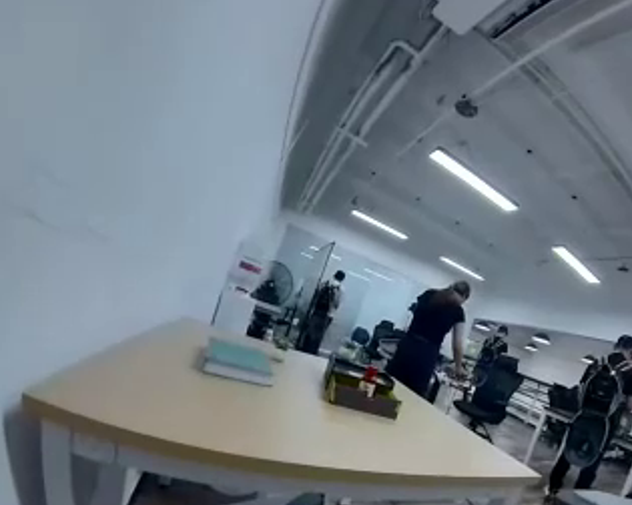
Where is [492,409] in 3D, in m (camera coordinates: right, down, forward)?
(1.895, 1.737, 2.664)

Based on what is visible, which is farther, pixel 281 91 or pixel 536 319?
pixel 536 319

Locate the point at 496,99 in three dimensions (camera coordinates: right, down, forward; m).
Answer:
(1.775, -1.817, 2.933)

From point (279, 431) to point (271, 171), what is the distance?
109.66 inches

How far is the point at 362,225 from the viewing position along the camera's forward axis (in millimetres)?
6268

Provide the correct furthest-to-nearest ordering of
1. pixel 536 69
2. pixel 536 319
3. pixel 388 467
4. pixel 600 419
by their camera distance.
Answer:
1. pixel 536 319
2. pixel 536 69
3. pixel 600 419
4. pixel 388 467

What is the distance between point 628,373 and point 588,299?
378.5cm

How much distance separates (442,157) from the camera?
10.082 ft

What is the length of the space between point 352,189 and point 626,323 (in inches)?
235.24

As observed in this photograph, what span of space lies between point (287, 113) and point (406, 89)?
2.003m

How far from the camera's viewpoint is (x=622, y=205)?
273.9 centimetres

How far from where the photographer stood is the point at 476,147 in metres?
3.833

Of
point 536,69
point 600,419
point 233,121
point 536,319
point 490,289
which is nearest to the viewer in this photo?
point 233,121

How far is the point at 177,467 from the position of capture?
1.227 feet

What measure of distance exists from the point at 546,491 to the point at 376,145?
537.1 centimetres

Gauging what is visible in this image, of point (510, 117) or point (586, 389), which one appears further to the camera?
point (510, 117)

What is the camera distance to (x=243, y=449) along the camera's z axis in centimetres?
40.4

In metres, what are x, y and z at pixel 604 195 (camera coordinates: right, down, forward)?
(3.559, -1.048, 2.863)

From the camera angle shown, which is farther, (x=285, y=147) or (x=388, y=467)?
(x=285, y=147)

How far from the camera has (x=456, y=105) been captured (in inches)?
92.07

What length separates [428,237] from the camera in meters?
6.076

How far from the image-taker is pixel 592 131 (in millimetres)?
2058

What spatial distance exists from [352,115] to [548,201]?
3121mm
